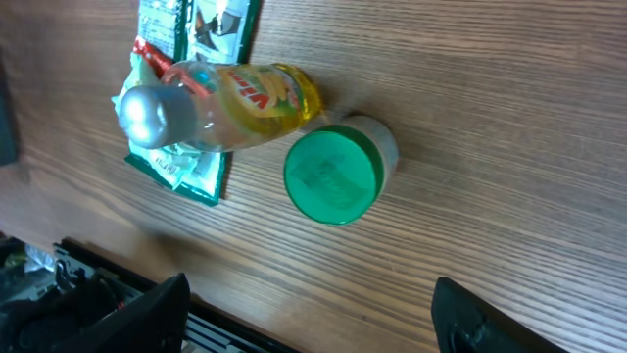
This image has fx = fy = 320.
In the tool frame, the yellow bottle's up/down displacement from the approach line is 3.1 centimeters up.
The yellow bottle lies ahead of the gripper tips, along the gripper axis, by 10.7 centimeters.
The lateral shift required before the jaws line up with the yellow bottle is 5.0 centimeters to the left.
